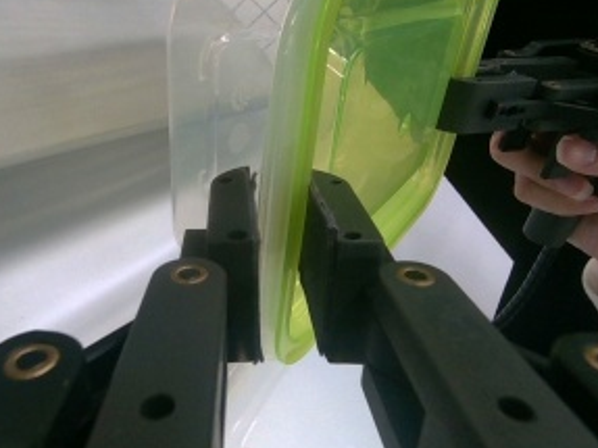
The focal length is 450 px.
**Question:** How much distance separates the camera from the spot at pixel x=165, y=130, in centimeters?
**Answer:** 29.4 cm

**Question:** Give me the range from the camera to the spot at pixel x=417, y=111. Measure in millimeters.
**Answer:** 203 mm

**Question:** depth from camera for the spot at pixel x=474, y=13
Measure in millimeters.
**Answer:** 192 mm

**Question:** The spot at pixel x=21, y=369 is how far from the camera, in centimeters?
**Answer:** 5.5 cm

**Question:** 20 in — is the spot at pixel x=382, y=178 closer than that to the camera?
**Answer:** yes

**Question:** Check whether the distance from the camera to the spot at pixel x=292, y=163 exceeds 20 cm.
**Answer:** no

